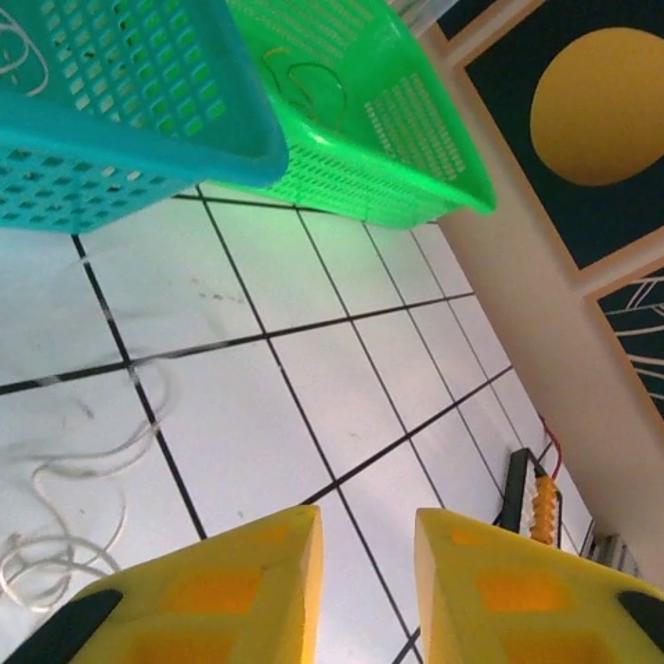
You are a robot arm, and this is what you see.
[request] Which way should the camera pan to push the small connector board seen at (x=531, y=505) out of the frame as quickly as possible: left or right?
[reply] left
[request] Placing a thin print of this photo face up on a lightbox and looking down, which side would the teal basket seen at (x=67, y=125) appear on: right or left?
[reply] left
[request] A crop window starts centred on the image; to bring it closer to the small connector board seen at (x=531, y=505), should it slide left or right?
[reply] right
